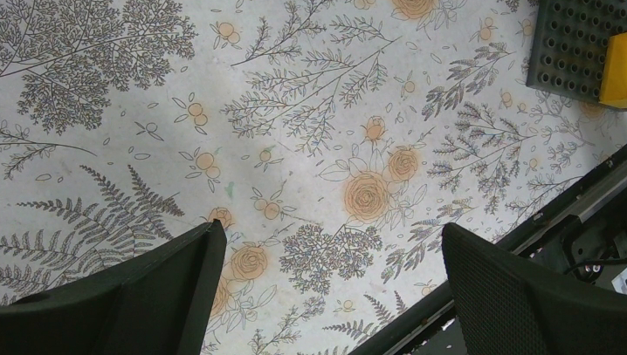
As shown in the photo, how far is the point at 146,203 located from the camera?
10.51 inches

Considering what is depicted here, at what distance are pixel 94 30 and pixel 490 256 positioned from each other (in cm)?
27.0

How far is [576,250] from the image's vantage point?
355 mm

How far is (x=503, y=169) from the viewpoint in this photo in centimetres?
33.7

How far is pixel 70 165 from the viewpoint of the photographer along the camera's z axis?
25.4 cm

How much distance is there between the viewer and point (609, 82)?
1.118 ft

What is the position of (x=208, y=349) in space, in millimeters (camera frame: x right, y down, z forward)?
(-78, 129, 285)

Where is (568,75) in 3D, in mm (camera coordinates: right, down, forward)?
(240, -96, 337)

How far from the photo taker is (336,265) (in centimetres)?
30.5

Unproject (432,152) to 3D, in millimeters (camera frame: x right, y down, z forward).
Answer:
(103, -22, 318)

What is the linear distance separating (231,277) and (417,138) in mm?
187

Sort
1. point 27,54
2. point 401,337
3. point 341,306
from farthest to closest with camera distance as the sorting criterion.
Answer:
1. point 401,337
2. point 341,306
3. point 27,54

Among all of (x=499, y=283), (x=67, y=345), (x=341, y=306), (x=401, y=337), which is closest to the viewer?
(x=67, y=345)

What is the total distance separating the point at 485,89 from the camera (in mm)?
326

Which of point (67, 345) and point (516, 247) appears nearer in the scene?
point (67, 345)

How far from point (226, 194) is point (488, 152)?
232 mm

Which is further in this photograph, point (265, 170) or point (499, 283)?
point (265, 170)

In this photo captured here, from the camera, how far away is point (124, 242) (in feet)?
0.870

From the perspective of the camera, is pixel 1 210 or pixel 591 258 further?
pixel 591 258

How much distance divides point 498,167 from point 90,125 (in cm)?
32.8

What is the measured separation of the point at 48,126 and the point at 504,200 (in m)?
0.364

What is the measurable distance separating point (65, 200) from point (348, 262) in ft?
0.677

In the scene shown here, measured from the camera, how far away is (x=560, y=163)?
354 mm
